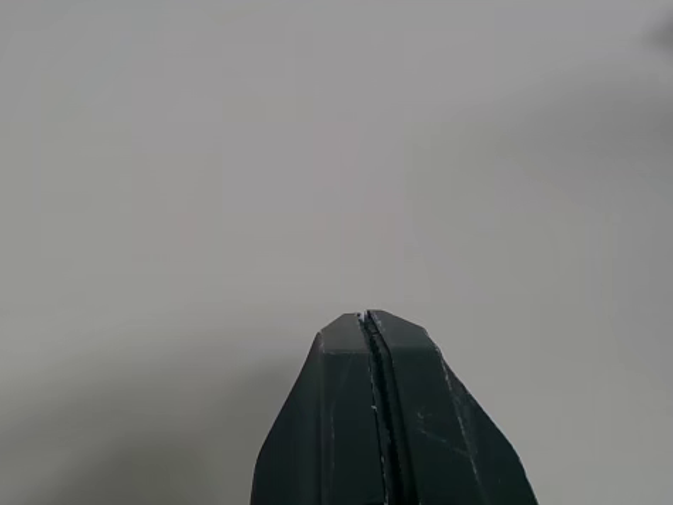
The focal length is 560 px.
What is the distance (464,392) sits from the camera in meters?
0.070

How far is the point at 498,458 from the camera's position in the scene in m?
0.062

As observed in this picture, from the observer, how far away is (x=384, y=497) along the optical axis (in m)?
0.058

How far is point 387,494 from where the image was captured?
2.31 inches

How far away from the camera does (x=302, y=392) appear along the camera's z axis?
0.234ft

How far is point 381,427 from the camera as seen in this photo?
6.5cm

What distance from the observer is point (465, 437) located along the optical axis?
0.210 ft

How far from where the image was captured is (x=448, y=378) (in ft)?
0.235

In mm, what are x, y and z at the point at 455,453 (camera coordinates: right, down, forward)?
(13, 23, 62)

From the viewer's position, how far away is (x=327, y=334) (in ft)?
0.271

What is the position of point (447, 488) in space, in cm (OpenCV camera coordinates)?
(1.2, 2.5, 5.8)
